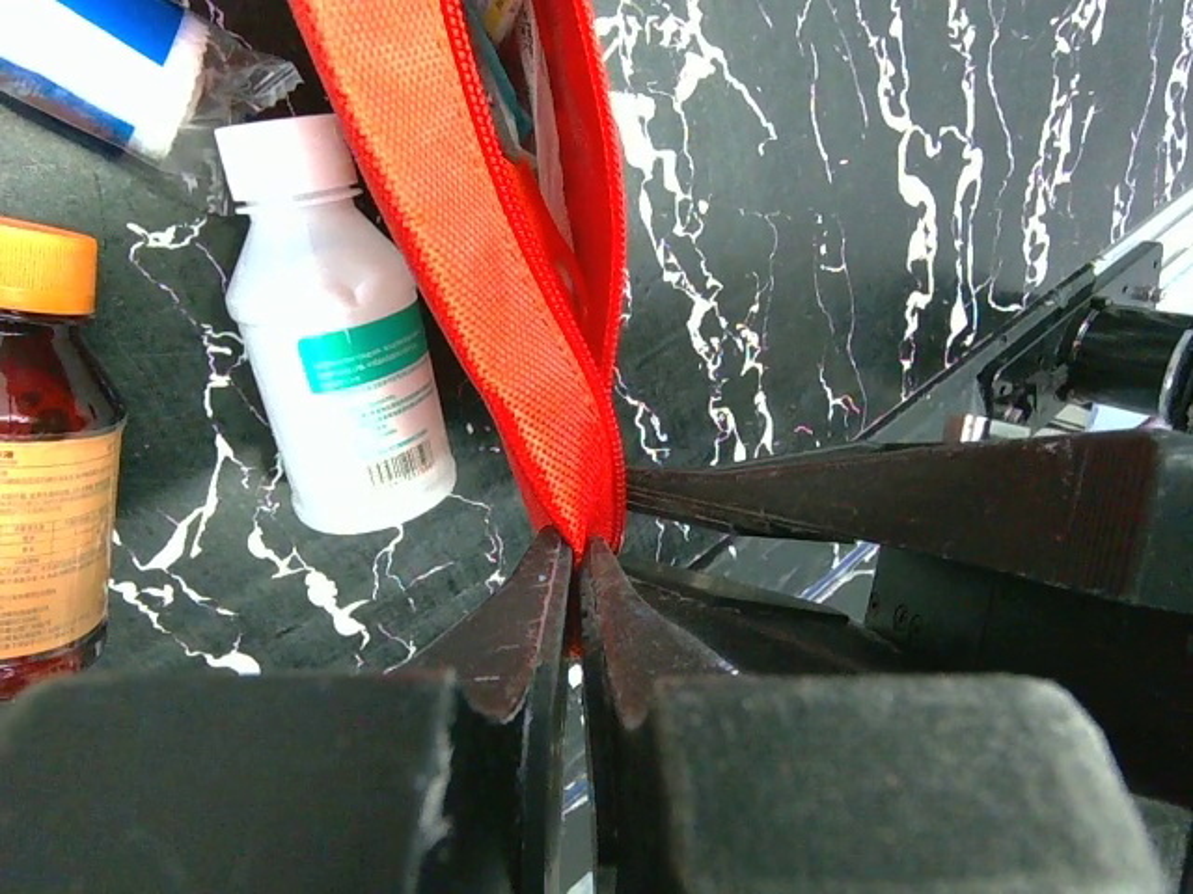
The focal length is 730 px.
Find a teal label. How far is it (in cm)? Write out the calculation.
Pixel: (362, 354)
Edge pixels: (306, 370), (424, 334)
Span in the image = √((424 − 306)² + (370 − 334)²) = 123 px
True span ≈ 3.0 cm
Depth = focal length × true span / span in the image = 730 × 3.0 / 123 = 17.8 cm
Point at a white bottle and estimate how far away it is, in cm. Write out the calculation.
Pixel: (321, 289)
Edge pixels: (263, 121), (397, 524)
Span in the image = √((397 − 263)² + (524 − 121)²) = 425 px
True span ≈ 9.9 cm
Depth = focal length × true span / span in the image = 730 × 9.9 / 425 = 17.0 cm
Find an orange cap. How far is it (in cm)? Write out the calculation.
Pixel: (47, 265)
Edge pixels: (44, 314), (49, 228)
Span in the image = √((49 − 44)² + (314 − 228)²) = 86 px
True span ≈ 1.7 cm
Depth = focal length × true span / span in the image = 730 × 1.7 / 86 = 14.4 cm
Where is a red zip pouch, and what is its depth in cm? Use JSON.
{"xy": [524, 293], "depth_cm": 11.8}
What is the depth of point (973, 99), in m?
0.342
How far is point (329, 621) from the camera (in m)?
0.238
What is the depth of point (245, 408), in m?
0.204
